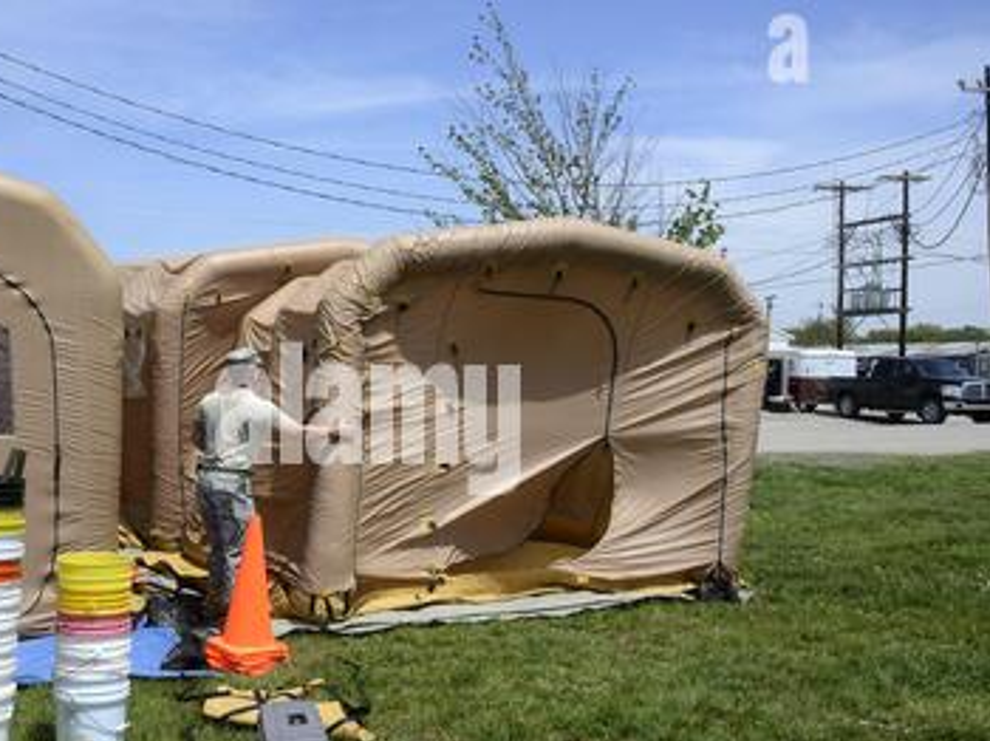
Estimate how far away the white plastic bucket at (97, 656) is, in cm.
532.8
